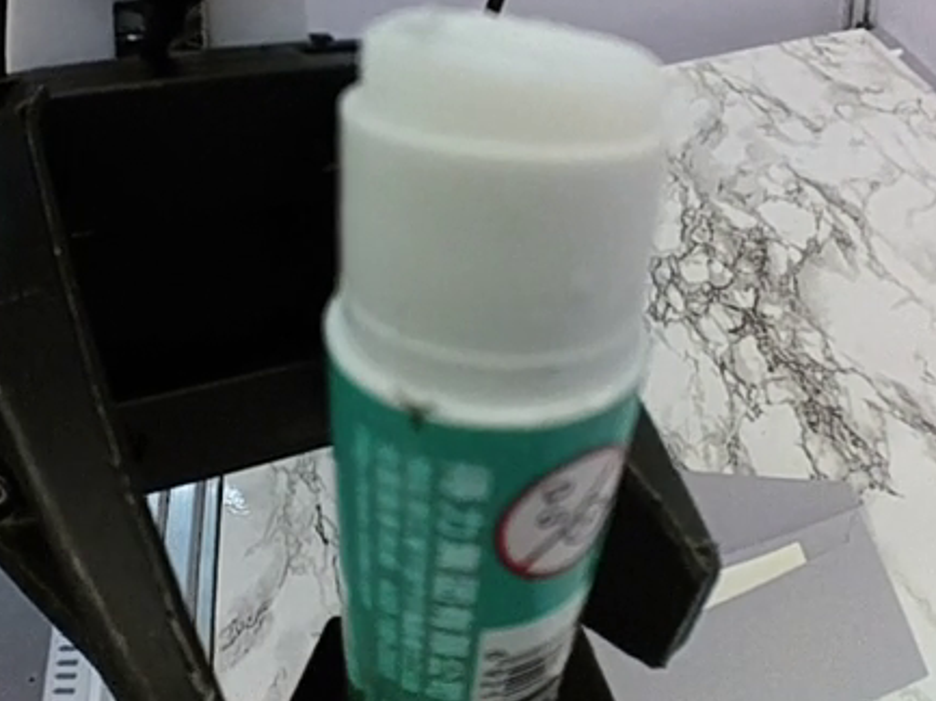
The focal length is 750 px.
[request] Is the green-and-white glue stick less than 20 centimetres from where the fingers end?
[reply] Yes
[request] How far is it, along the gripper's heading, from the fingertips to the envelope at [803, 639], in cm? Number only.
[reply] 14.7
[request] Left/right offset of the barcode with respect to the end effector, in cm? Number only. Use signs: + is right.
[reply] +0.7
[request] Sideways move to line up with the envelope at [803, 639], please. (in cm) Number only. Positive means right.
[reply] +20.6
